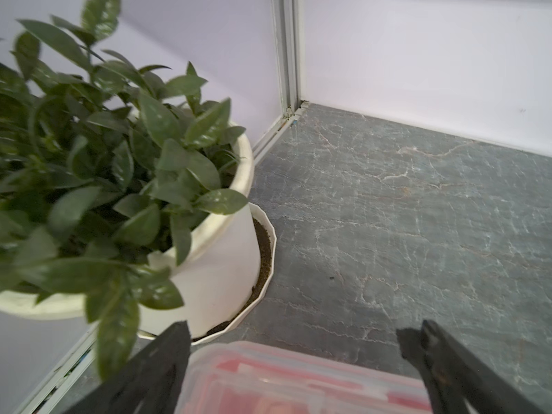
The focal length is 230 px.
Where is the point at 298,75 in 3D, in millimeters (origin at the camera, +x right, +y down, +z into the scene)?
(48, -255, 474)

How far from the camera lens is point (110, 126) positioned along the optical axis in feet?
0.42

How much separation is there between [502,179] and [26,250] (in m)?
0.46

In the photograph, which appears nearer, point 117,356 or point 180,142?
point 117,356

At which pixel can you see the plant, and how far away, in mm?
(71, 161), 104 mm

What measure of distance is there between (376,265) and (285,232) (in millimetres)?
114

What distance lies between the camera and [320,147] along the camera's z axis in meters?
0.39

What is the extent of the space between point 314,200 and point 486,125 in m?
0.33

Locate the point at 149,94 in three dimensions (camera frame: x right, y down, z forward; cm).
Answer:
(-6.5, -5.5, 12.7)

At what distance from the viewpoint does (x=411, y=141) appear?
370mm

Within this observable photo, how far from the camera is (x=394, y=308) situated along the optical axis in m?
0.22

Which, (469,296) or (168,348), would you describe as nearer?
(168,348)

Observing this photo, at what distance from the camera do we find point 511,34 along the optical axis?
286 mm

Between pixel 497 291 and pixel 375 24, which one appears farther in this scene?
pixel 375 24

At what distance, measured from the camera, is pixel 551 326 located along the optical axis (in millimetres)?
193

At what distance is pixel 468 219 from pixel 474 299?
0.10 metres

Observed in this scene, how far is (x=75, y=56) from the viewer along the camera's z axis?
120mm

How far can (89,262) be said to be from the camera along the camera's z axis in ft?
0.30
